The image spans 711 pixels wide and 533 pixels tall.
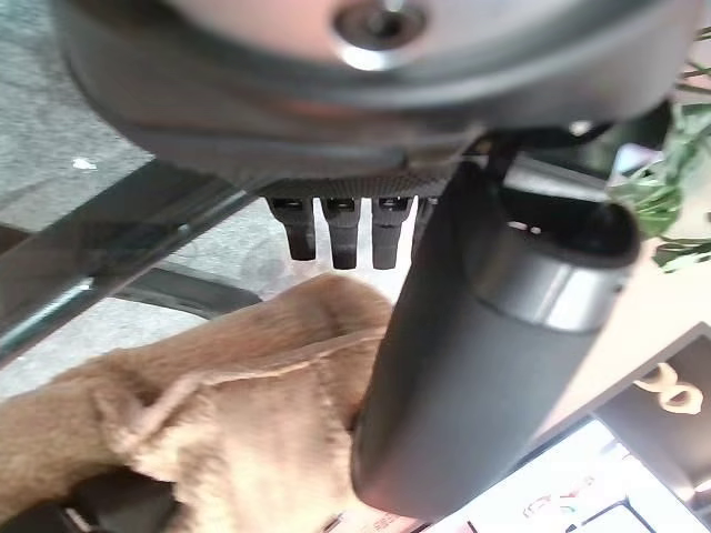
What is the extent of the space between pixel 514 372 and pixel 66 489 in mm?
156

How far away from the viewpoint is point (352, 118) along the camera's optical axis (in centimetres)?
5.3

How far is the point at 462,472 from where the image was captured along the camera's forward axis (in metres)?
0.075

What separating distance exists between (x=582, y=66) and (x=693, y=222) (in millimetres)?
1227

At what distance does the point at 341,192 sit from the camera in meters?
0.101

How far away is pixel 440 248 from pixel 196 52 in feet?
0.155

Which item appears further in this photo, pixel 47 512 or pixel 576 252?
pixel 47 512

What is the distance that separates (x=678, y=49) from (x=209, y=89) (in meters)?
0.067

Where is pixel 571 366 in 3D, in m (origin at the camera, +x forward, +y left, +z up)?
(0.063, -0.037, -0.016)

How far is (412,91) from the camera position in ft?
0.162

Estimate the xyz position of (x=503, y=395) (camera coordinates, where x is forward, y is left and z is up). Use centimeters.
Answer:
(6.4, -2.5, -2.2)

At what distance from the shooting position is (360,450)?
9.0 centimetres

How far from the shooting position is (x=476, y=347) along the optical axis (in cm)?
6.0

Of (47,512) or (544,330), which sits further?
(47,512)

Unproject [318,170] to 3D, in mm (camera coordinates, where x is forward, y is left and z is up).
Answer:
(66, 10, 22)

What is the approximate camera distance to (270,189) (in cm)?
10.4

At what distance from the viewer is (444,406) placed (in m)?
0.068

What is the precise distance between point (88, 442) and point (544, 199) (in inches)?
6.38

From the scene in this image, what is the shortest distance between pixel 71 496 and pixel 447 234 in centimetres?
15.6

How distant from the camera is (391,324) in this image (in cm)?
7.6
